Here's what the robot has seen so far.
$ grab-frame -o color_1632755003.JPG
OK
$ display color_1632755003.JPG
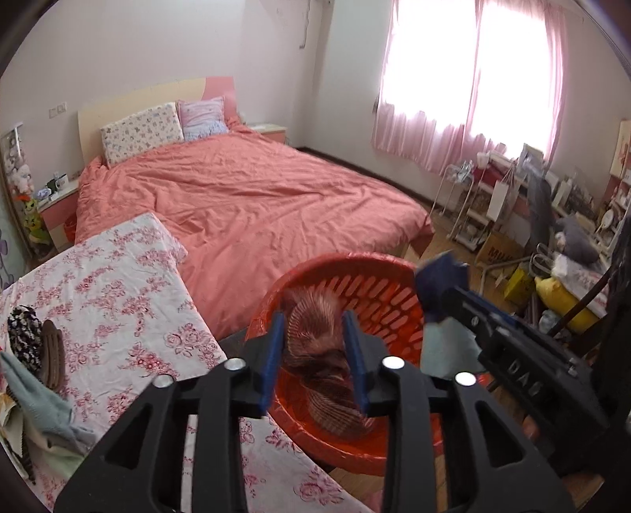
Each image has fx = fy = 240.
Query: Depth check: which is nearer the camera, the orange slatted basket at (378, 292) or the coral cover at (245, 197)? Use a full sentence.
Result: The nearer to the camera, of the orange slatted basket at (378, 292) and the coral cover at (245, 197), is the orange slatted basket.
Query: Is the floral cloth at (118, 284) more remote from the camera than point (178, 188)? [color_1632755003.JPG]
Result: no
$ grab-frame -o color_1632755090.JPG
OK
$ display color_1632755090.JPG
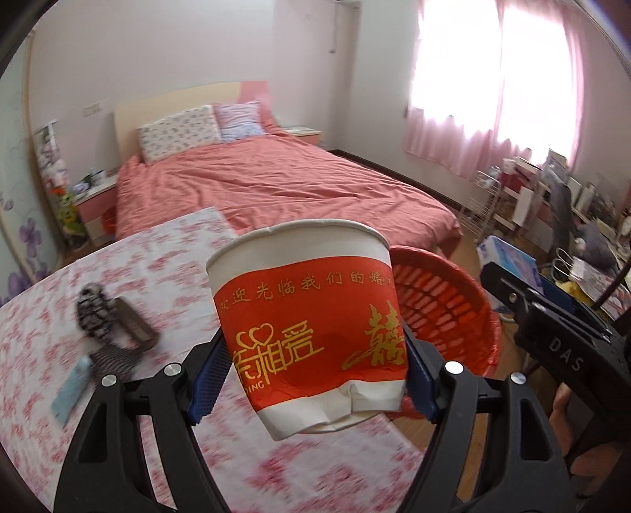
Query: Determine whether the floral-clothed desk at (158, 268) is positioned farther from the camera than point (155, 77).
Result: no
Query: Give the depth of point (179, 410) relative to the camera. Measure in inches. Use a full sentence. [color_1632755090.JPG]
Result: The z-distance from the camera to point (179, 410) is 2.1 inches.
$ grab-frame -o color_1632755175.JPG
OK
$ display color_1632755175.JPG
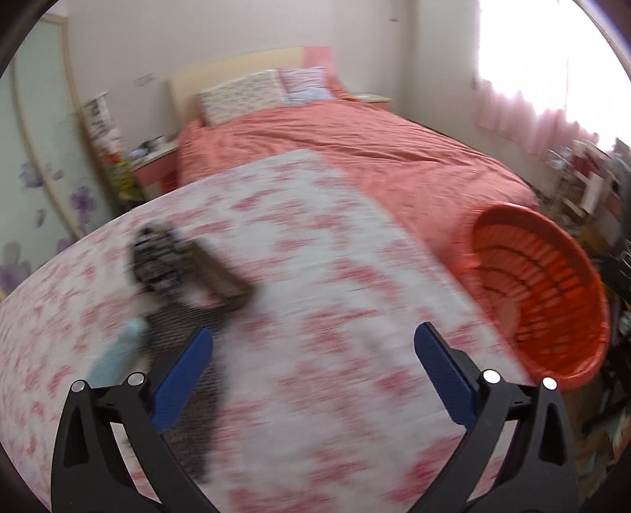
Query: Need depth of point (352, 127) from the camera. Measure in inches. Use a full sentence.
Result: From the viewpoint of this photo, point (352, 127) is 49.6 inches away.
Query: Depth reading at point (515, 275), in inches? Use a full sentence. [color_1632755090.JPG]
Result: The z-distance from the camera to point (515, 275) is 4.3 inches.
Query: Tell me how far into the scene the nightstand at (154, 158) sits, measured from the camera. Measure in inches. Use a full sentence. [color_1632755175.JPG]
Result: The nightstand at (154, 158) appears at a camera distance of 56.6 inches.
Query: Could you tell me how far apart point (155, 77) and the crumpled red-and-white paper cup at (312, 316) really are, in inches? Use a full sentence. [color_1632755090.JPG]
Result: The 3D distance between point (155, 77) and the crumpled red-and-white paper cup at (312, 316) comes to 93.7 inches.
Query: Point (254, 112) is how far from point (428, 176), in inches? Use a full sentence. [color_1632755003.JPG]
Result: Going straight from point (428, 176) to point (254, 112) covers 76.6 inches.
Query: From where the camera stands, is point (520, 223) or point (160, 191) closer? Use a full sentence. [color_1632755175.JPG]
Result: For point (520, 223) versus point (160, 191), closer to the camera is point (520, 223).
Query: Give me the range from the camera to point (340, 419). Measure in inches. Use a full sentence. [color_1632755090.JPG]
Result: Along the camera's viewing axis, point (340, 419) is 2.8 inches out.
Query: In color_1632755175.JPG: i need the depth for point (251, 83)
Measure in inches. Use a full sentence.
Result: Along the camera's viewing axis, point (251, 83) is 60.6 inches out.
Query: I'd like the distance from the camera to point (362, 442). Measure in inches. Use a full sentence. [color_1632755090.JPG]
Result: Looking through the camera, point (362, 442) is about 6.6 inches away.
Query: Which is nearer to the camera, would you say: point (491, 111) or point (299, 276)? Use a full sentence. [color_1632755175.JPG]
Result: When point (491, 111) and point (299, 276) are compared by distance to the camera, the closer is point (299, 276).
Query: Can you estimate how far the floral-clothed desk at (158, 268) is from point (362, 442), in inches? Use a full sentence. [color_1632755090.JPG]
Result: Measured in 3D, the distance from point (362, 442) to the floral-clothed desk at (158, 268) is 13.8 inches.
